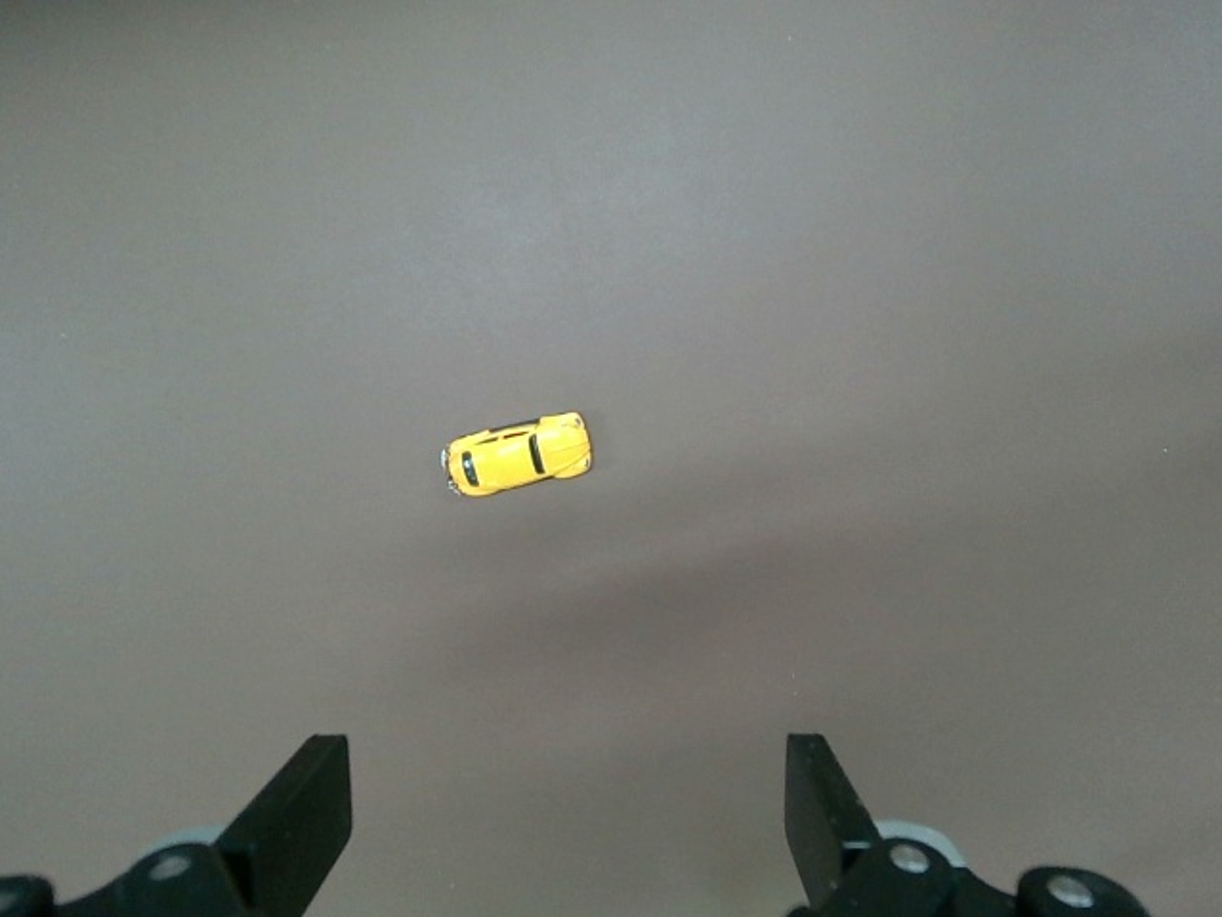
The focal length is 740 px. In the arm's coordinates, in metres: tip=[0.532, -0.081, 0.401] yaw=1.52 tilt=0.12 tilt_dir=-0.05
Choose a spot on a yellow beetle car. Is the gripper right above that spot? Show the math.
Yellow beetle car: pixel (518, 451)
Going straight down, the gripper lands at: (602, 439)
Error right in the picture ≈ -0.060 m
Error up in the picture ≈ -0.002 m
Picture right, in the arm's axes = (cos(yaw), sin(yaw)) = (cos(1.52), sin(1.52)) = (0.051, 0.999)
Picture up, in the arm's axes = (-sin(yaw), cos(yaw)) = (-0.999, 0.051)
Move = error right × picture right + error up × picture up = -0.060 × (0.051, 0.999) + (-0.002) × (-0.999, 0.051) = (-0.001, -0.060) m
New position = tip + move = (0.532, -0.081) + (-0.001, -0.060) = (0.531, -0.141) m
Distance to move = √((-0.001)² + (-0.060)²) = 0.060 m
Lined up (within 0.02 m)? 0.060 ≥ 0.02, so no
